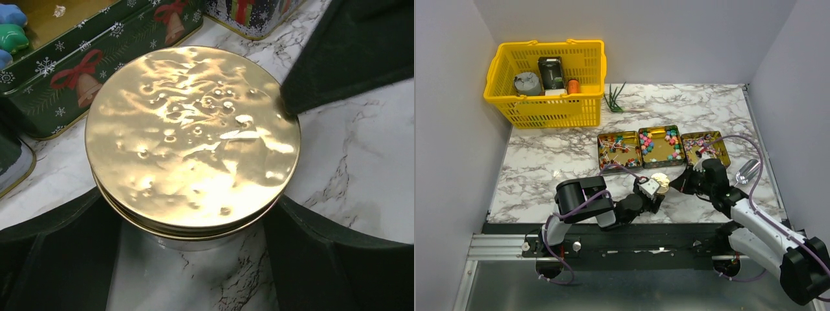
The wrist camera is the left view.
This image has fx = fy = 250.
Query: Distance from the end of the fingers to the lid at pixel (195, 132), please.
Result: 0.062 m
